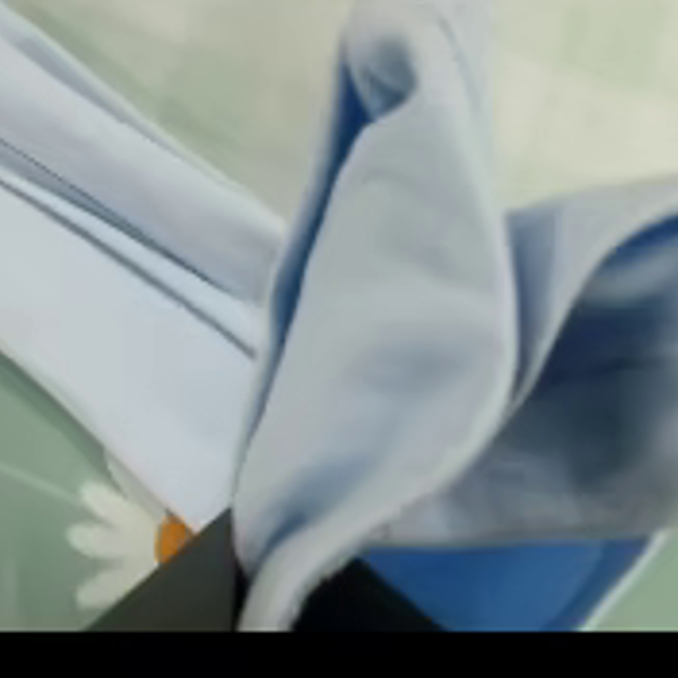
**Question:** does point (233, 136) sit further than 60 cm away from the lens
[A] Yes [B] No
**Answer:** B

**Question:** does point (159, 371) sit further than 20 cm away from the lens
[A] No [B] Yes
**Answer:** B

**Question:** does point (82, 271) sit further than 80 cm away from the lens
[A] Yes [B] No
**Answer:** B

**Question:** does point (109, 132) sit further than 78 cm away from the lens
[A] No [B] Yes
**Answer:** A

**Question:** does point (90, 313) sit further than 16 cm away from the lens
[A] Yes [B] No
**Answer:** A

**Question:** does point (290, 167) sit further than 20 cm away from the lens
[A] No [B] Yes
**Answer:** B

